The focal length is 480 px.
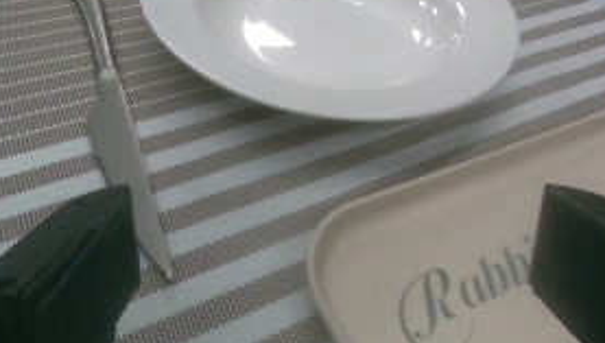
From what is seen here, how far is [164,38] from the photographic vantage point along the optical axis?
0.220m

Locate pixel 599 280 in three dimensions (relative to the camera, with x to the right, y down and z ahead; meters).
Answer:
(0.050, 0.018, 0.080)

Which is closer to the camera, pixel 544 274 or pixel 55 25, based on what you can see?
pixel 544 274

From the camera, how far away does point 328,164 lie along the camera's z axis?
0.754 feet

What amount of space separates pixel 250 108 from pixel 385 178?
0.078 metres

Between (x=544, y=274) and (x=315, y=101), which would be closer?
(x=544, y=274)

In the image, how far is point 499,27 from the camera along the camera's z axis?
26.7 cm

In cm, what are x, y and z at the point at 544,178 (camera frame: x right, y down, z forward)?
(12.1, 0.3, 23.9)

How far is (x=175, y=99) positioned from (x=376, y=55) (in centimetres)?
11.9

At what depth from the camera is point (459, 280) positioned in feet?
0.645

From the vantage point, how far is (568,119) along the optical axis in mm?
276

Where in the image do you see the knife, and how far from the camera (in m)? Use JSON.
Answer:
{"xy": [119, 129], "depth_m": 0.221}

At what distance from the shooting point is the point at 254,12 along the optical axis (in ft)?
0.961

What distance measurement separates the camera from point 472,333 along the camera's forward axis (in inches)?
7.20

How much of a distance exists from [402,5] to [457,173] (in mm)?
140

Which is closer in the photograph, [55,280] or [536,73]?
[55,280]

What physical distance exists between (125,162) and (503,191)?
177mm

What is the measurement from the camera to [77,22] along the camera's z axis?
275 millimetres
